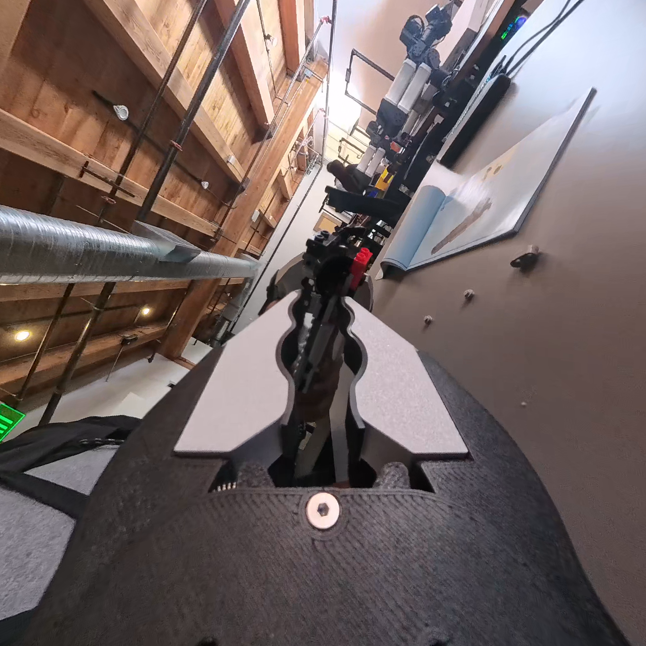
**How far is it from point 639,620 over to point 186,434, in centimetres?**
12.5 centimetres.

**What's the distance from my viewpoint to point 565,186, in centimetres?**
18.0 centimetres.

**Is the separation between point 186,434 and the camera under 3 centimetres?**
No.

